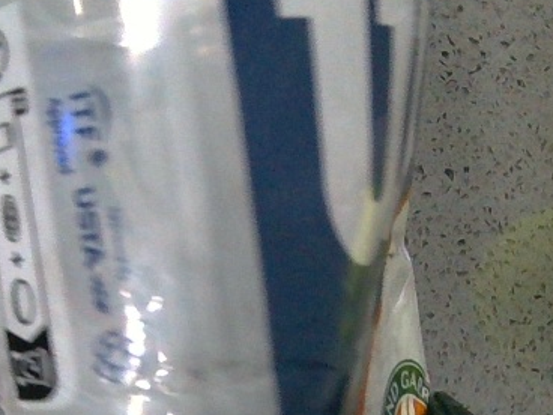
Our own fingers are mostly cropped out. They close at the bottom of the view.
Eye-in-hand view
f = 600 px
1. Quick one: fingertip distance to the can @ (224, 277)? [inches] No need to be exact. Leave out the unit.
2
